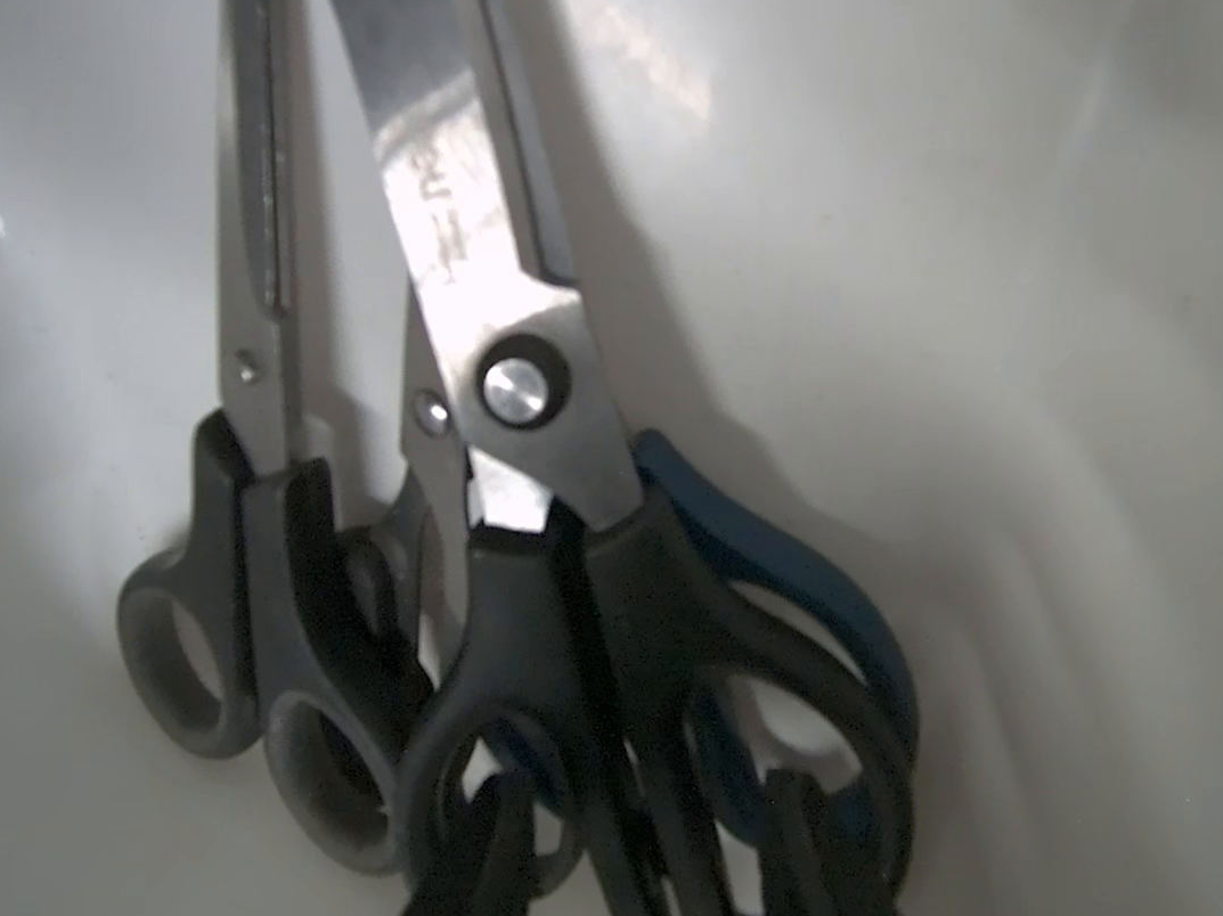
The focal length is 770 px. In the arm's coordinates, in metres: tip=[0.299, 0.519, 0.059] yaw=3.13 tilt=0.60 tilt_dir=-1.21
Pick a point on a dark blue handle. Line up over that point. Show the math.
Dark blue handle: at (795, 567)
Where the gripper would land: (654, 803)
Offset right in the image ≈ 0.018 m
Offset up in the image ≈ 0.028 m
Image right, in the arm's axes = (cos(yaw), sin(yaw)) = (cos(3.13), sin(3.13)) = (-1.000, 0.012)
Image up, in the arm's axes = (-sin(yaw), cos(yaw)) = (-0.012, -1.000)
Move = offset right · image right + offset up · image up = 0.018 · (-1.000, 0.012) + 0.028 · (-0.012, -1.000) = (-0.018, -0.028) m
New position = tip + move = (0.299, 0.519) + (-0.018, -0.028) = (0.281, 0.491) m
Distance to move = √((-0.018)² + (-0.028)²) = 0.033 m
Lined up before moving (within 0.02 m)? 0.033 ≥ 0.02, so no
